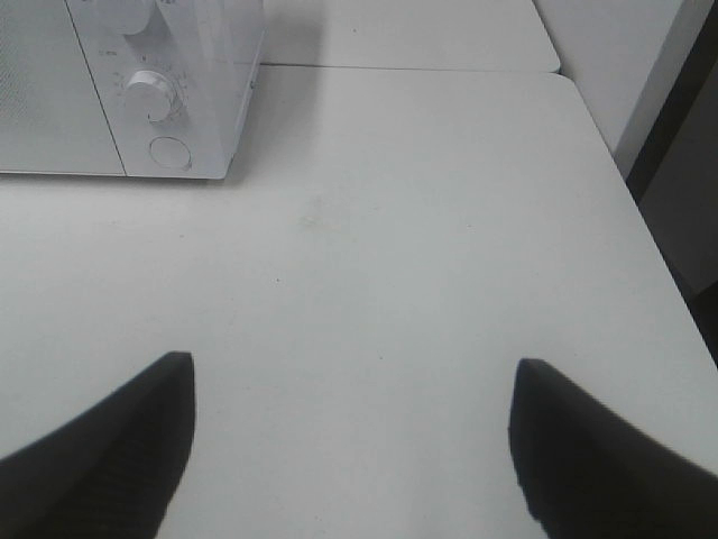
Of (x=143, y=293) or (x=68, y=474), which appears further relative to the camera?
(x=143, y=293)

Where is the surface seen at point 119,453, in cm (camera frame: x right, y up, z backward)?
(-3.4, -2.9, -8.0)

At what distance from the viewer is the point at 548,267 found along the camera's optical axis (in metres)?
0.47

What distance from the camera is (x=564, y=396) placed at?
10.2 centimetres

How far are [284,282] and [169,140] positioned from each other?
0.539ft

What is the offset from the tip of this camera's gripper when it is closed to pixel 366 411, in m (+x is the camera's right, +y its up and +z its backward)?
(0.004, -0.079, -0.258)

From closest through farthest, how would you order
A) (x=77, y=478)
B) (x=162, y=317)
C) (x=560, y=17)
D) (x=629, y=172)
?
(x=77, y=478) → (x=162, y=317) → (x=629, y=172) → (x=560, y=17)

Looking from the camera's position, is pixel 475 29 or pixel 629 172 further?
pixel 475 29

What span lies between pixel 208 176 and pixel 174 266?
10.0 cm

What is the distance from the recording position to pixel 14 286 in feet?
1.47

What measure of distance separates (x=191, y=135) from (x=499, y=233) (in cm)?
28.4

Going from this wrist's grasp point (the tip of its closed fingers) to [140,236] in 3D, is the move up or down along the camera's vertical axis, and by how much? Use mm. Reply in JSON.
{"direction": "up", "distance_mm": 41}

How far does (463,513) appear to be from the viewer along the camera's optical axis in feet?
1.10

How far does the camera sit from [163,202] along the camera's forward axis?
518mm

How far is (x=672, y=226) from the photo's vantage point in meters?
1.31

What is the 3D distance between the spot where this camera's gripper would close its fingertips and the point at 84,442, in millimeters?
57

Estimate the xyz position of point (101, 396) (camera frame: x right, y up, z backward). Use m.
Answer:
(-0.175, -0.101, -0.383)

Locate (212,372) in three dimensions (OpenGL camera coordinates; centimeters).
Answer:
(-10.4, -8.8, -39.8)

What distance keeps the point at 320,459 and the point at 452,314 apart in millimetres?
150

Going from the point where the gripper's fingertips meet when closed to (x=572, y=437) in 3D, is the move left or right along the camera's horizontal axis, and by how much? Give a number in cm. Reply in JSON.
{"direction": "right", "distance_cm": 3.6}

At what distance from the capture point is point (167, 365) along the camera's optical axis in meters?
0.10

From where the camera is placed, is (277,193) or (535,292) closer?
(535,292)

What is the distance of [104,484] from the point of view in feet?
0.24

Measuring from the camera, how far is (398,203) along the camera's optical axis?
522mm

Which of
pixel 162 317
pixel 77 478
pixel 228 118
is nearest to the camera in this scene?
pixel 77 478

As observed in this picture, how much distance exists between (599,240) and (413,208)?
6.53 inches

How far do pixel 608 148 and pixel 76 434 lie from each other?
24.17 inches
